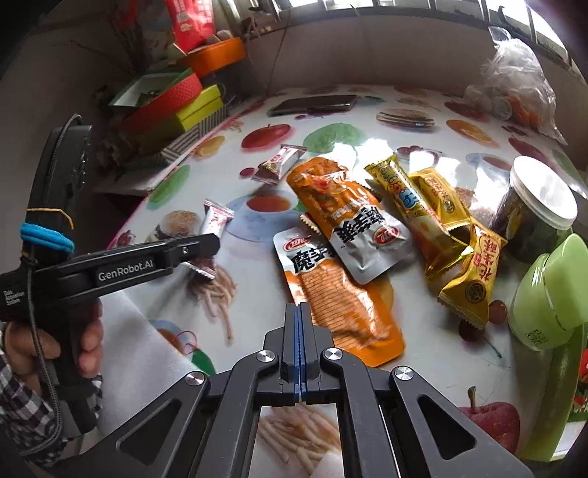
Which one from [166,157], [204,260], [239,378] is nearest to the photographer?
[239,378]

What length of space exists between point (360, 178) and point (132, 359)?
0.283 meters

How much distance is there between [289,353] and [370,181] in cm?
17.9

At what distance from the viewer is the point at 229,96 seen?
20.52 inches

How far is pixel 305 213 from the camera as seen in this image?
20.1cm

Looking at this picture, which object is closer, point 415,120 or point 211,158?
point 415,120

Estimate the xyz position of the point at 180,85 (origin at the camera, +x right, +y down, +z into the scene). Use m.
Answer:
(-0.235, -0.346, 0.338)

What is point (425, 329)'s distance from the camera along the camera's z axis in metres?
0.117

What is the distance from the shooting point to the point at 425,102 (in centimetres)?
30.5

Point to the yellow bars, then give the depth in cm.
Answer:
(430, 206), 14.3 cm

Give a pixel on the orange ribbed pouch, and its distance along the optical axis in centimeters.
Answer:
[342, 305], 13.6 centimeters

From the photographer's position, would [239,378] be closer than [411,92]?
Yes

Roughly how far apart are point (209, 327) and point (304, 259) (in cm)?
9.0

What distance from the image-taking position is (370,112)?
0.306 metres

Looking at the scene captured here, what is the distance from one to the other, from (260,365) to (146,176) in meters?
0.532

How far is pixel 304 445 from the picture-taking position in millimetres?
95

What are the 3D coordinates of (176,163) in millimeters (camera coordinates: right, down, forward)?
(-236, -177, 394)

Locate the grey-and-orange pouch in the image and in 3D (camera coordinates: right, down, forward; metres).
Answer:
(353, 217), at (0.043, -0.024, 0.157)

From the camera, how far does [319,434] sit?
0.098m

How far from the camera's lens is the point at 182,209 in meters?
0.266
